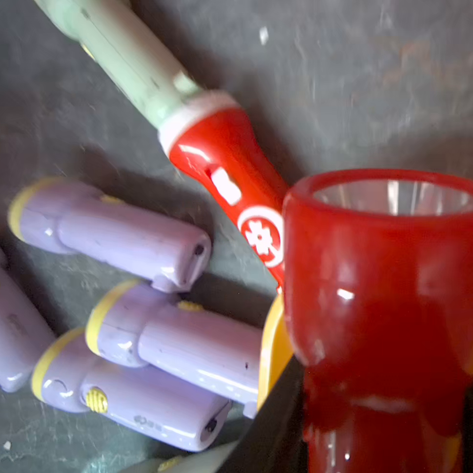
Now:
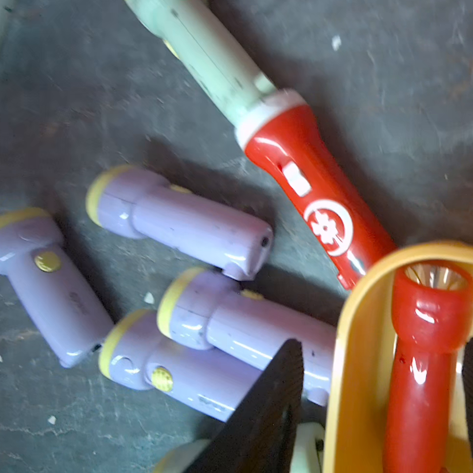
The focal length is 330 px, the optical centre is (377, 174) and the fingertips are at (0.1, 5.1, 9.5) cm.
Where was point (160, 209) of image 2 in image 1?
[86, 222]
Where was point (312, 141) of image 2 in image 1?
[242, 143]
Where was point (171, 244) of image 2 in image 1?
[100, 258]
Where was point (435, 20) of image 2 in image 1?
[362, 5]
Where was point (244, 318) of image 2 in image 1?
[177, 333]
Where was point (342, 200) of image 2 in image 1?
[276, 206]
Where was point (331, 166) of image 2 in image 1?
[263, 169]
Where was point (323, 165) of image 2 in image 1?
[255, 169]
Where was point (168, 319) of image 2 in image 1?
[96, 338]
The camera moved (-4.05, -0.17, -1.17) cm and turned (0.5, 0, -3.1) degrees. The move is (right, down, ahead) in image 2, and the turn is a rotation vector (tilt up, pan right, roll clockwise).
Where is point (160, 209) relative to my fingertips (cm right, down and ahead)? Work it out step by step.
Match in image 1: (86, 222)
Lens distortion: small
Corrected for the turn = (86, 222) rotated by (-0.5, 0, 3.1) degrees = (83, 209)
Disparity in x = 83 - 160 = -77 px
Pixels from centre = 83 - 377 = -294 px
Depth = (focal length * move right - pixels from centre * move ahead) / disparity = (330 * (-4.05) - (-294) * (-1.17)) / (-77) = (-1336.5 - 343.98) / (-77) = -1680.48 / (-77) = 21.8 cm
Right of the camera = (x - centre x) * depth / focal length = (160 - 377) * 21.8 / 330 = -14.3 cm
Down from the camera = (y - centre y) * depth / focal length = (209 - 174) * 21.8 / 330 = 2.3 cm
From the fingertips = (right, down, depth) - fingertips = (-14.3, 2.3, 21.8) - (0.1, 5.1, 9.5) = (-14.4, -2.8, 12.3) cm
Would closing now pinch that exact spot? no
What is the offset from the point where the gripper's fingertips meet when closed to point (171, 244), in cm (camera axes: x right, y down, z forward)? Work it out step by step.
Match in image 1: (100, 258)
Lens distortion: small
Corrected for the turn = (100, 258) rotated by (-0.5, 0, 3.1) degrees = (95, 246)
Disparity in x = 95 - 171 = -76 px
Pixels from centre = 95 - 377 = -282 px
Depth = (focal length * move right - pixels from centre * move ahead) / disparity = (330 * (-4.05) - (-282) * (-1.17)) / (-76) = (-1336.5 - 329.94) / (-76) = -1666.44 / (-76) = 21.9 cm
Right of the camera ≈ -13.7 cm
Down from the camera ≈ 4.3 cm
From the fingertips = (right, down, depth) - fingertips = (-13.7, 4.3, 21.9) - (0.1, 5.1, 9.5) = (-13.8, -0.8, 12.4) cm
Would closing now pinch that exact spot? no
